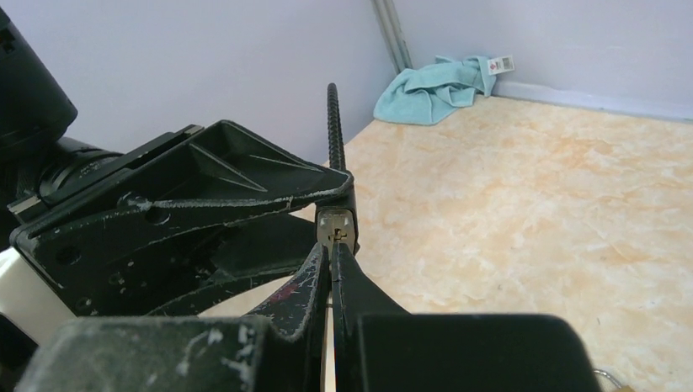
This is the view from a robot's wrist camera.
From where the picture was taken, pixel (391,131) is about 81 cm away.
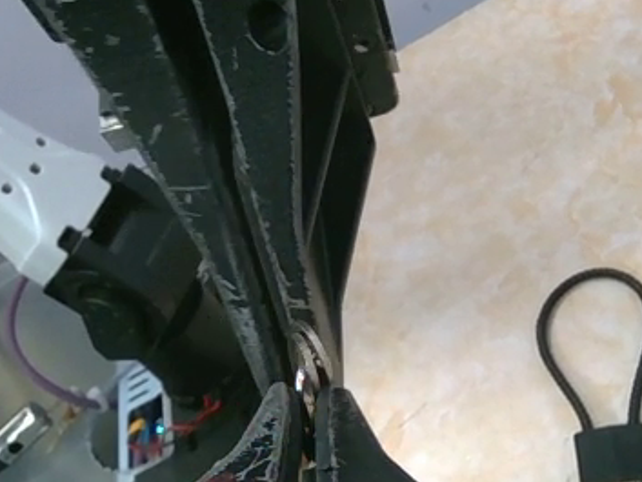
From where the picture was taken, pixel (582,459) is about 34 cm away.
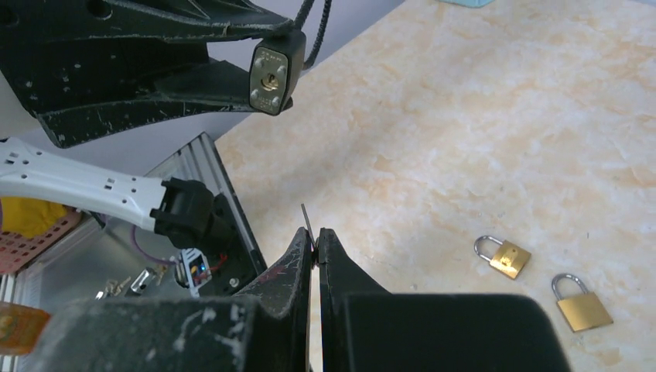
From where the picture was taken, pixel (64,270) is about 71 cm away.
